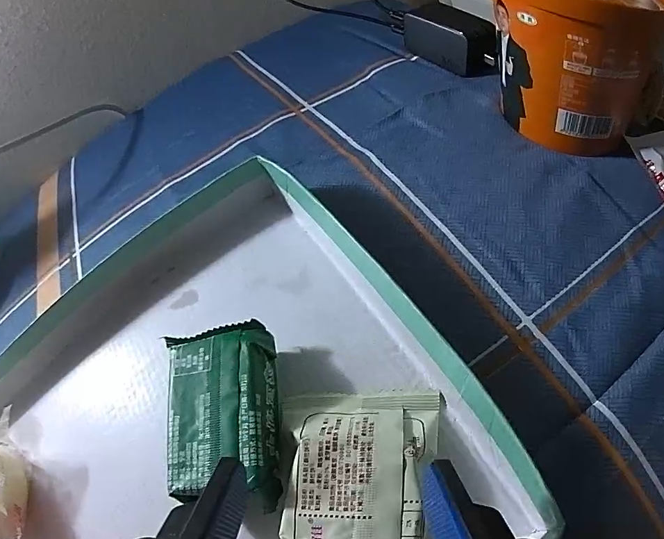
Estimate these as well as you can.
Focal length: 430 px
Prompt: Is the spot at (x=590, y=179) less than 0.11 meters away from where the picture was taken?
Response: Nope

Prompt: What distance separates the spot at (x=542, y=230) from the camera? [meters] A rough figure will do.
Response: Approx. 0.20 meters

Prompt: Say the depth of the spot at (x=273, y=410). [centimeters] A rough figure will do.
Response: Approx. 16 centimeters

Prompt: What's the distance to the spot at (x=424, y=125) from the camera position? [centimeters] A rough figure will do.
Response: Approx. 27 centimeters

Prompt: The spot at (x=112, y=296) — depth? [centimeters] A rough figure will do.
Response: Approx. 23 centimeters

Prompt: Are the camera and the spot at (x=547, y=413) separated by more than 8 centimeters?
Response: Yep

